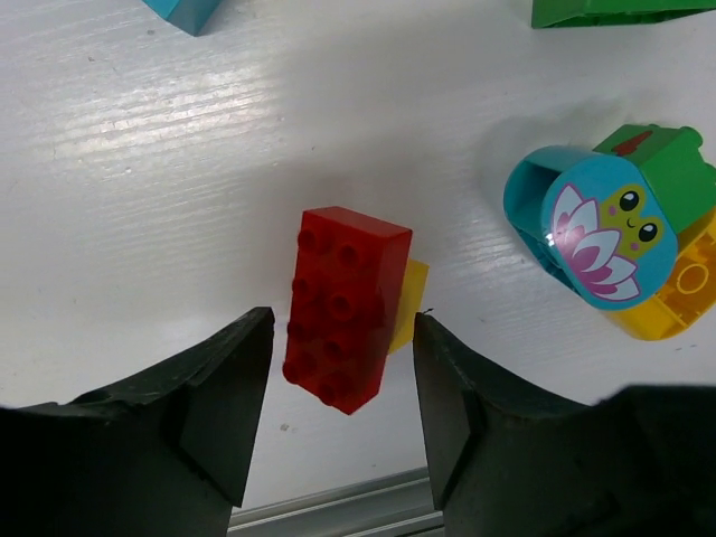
Prompt: If a tool must reach the red lego located at column 351, row 260 from the side facing the green lego located at column 669, row 161, is that left or right, from the camera's view?
[A] left
[B] right
Response: [B] right

Prompt: As the camera sees it, on which side, right or left, is the red lego located at column 351, row 260 free to be touched without a sideways swipe also catching the green lego located at column 669, row 161?
[A] left
[B] right
Response: [A] left

